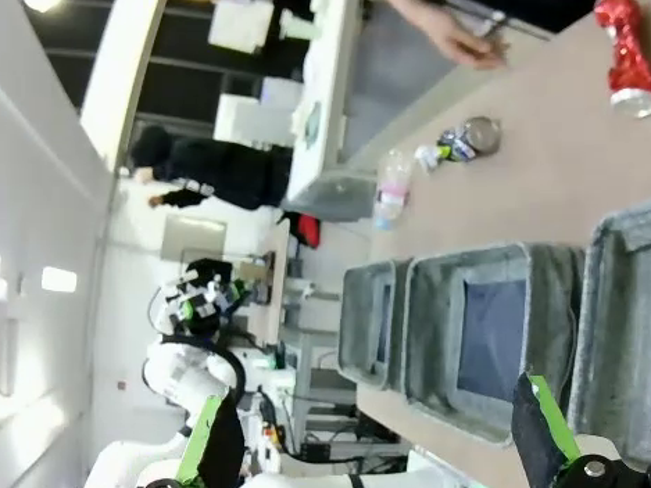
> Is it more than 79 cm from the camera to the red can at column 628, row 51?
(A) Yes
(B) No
(B) No
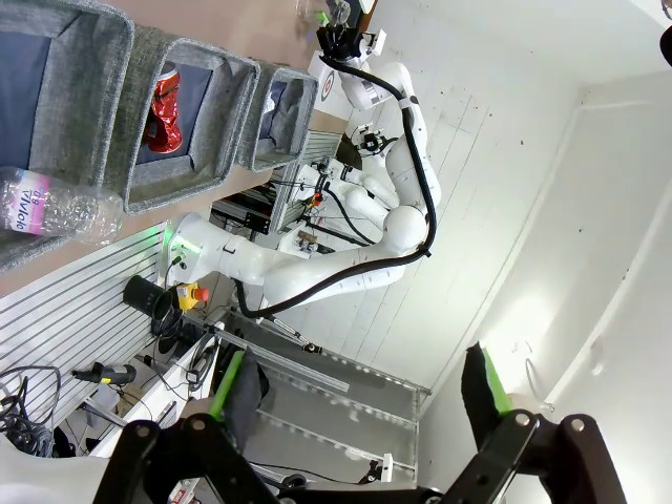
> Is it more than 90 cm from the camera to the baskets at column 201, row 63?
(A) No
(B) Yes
(A) No
